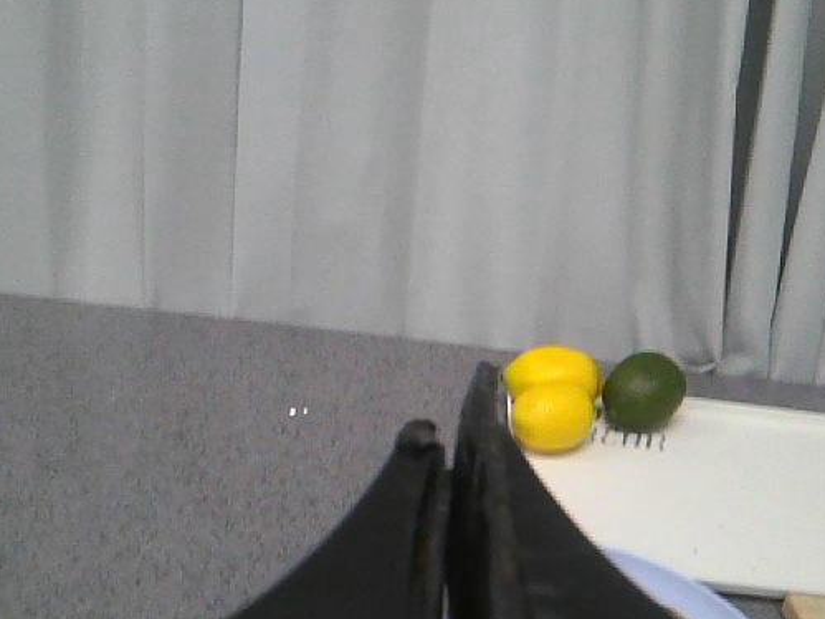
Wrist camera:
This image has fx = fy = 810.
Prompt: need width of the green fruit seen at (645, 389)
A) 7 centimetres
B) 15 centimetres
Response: A)

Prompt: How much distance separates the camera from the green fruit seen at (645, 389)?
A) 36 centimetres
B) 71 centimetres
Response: B)

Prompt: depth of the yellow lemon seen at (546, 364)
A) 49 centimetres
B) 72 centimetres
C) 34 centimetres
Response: B)

